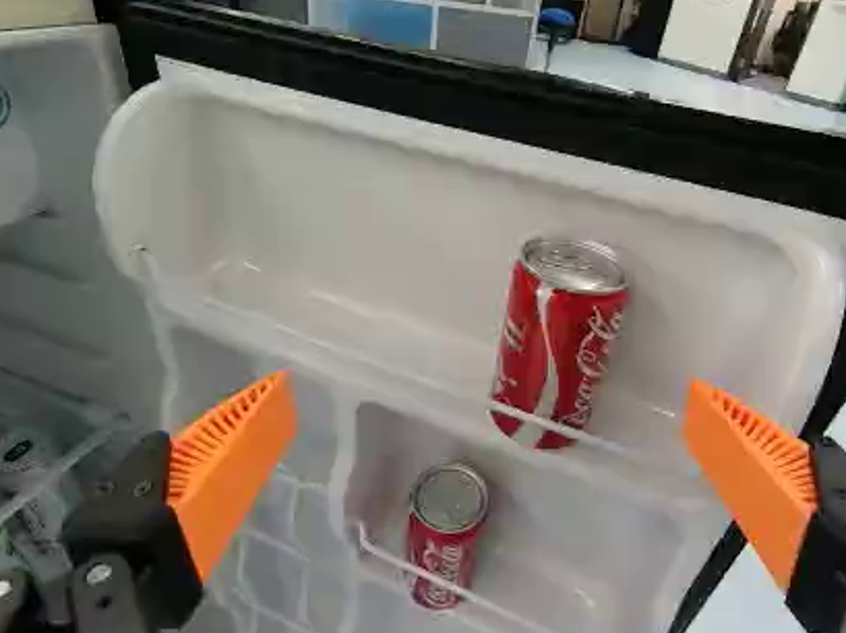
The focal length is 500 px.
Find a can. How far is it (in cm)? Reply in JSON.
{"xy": [569, 282], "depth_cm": 22.0}
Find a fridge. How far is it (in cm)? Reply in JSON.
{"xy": [110, 203], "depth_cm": 27.8}
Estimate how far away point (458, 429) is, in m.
0.276
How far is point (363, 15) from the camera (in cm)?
329.4
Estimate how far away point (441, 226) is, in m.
0.282
